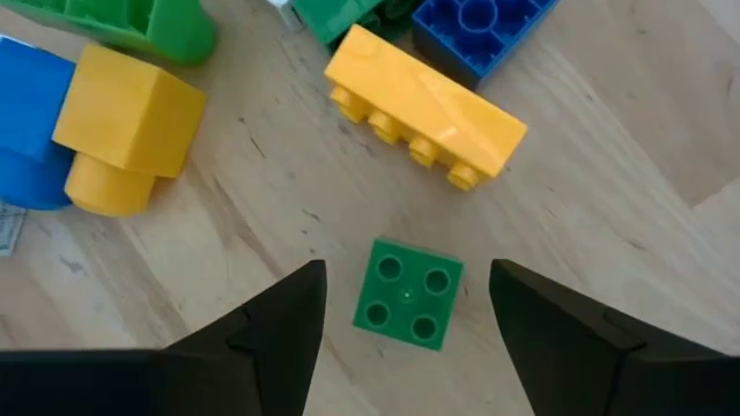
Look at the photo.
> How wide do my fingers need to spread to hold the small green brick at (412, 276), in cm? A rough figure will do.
Roughly 3 centimeters
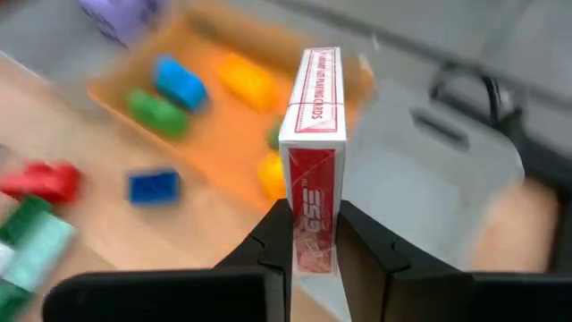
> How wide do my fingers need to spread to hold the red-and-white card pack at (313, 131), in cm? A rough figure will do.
Roughly 2 centimeters
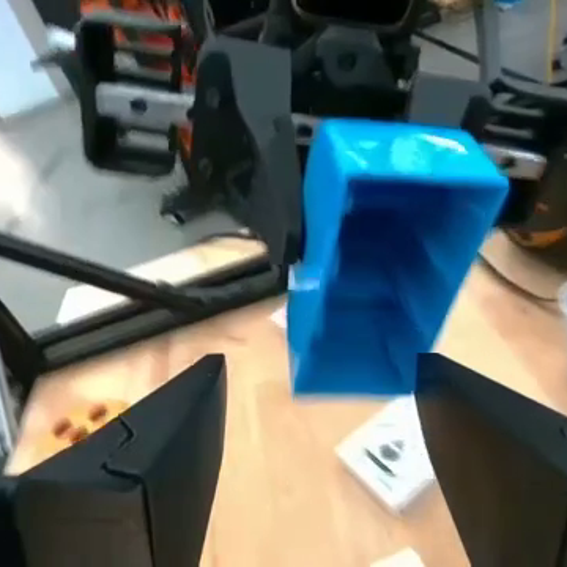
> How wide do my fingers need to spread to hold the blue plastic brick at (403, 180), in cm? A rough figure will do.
Roughly 4 centimeters
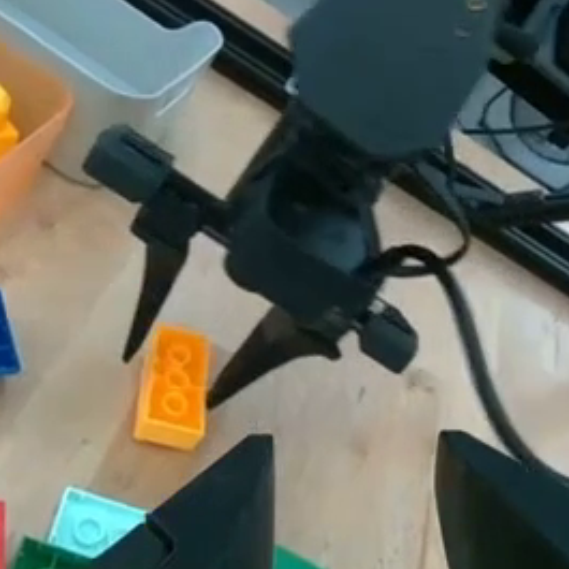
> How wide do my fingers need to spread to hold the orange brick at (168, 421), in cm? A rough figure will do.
Roughly 3 centimeters
